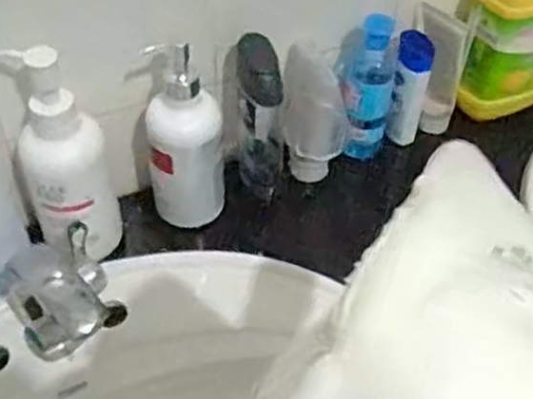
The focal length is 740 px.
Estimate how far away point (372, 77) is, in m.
0.72
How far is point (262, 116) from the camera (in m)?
0.67
